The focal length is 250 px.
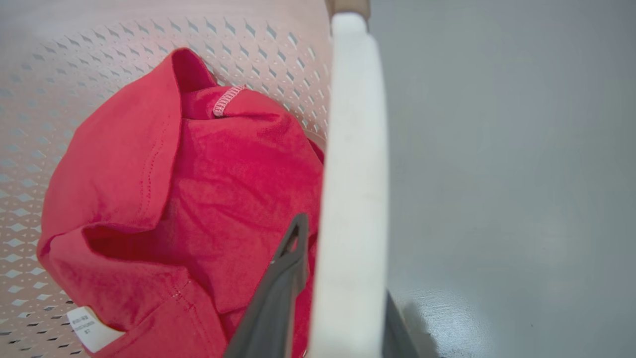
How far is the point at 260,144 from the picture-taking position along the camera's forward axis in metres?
0.14
